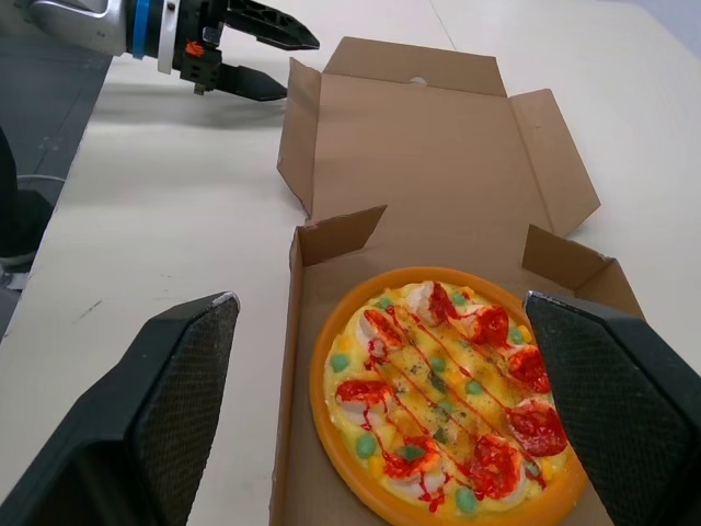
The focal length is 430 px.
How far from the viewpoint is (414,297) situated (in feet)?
0.887

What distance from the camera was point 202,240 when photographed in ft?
0.999

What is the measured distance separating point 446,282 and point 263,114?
0.762 feet

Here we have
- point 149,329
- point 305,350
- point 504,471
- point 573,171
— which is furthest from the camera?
point 573,171

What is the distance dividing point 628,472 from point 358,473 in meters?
0.166

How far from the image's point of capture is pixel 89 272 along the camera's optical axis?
0.280 m

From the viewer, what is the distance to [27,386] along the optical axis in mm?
234

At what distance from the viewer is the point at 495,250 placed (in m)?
0.335

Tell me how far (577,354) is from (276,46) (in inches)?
14.15

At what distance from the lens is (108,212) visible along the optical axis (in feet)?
1.018

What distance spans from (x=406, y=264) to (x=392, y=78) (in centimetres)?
24.4

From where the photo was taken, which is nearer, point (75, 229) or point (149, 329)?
point (149, 329)

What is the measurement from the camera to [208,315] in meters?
0.083

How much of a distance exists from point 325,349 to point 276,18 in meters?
0.265

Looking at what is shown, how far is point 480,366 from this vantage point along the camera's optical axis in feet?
0.824

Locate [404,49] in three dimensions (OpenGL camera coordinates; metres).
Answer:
(0.055, 0.225, -0.450)

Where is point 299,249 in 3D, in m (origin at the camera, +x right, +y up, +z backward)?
(-0.034, 0.010, -0.276)

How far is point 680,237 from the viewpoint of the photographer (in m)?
0.366

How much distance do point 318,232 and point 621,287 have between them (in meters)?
0.204

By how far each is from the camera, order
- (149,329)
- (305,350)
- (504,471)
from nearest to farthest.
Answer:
(149,329) → (504,471) → (305,350)

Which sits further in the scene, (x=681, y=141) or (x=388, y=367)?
(x=681, y=141)

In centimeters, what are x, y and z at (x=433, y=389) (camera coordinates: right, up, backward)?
(4.5, -7.0, -24.0)

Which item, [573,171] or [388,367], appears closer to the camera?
[388,367]
